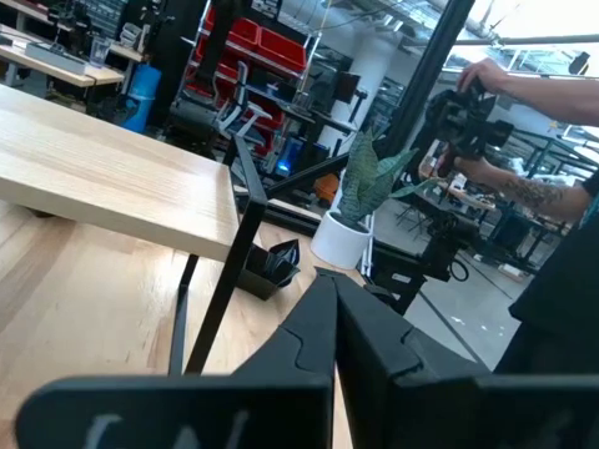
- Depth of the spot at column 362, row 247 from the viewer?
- Approximately 0.731 metres
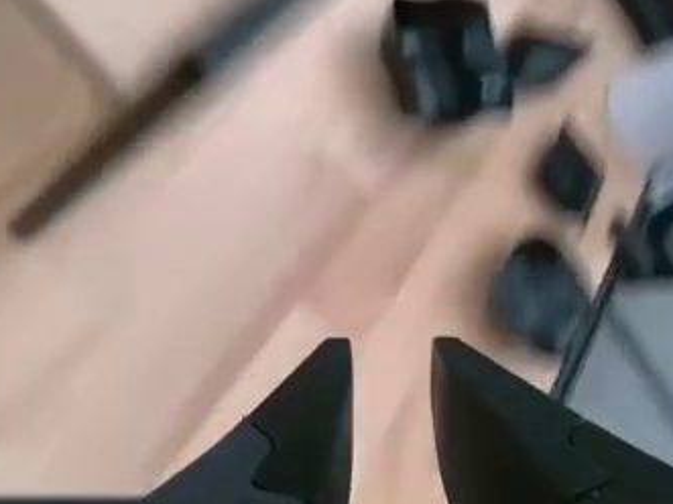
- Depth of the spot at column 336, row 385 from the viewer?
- Approximately 0.084 metres
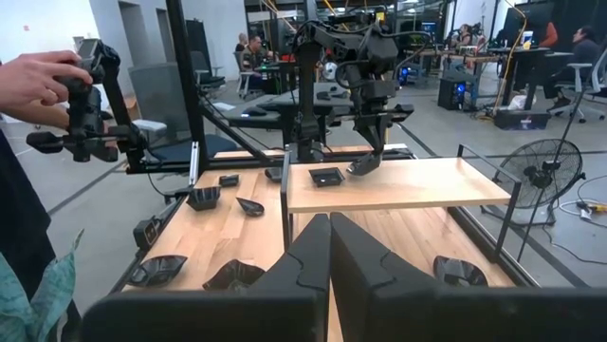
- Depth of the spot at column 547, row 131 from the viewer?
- Approximately 3.651 metres
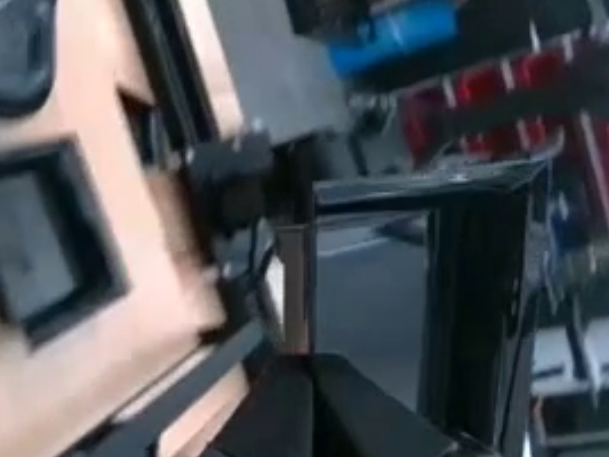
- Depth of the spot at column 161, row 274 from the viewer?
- Approximately 0.326 metres
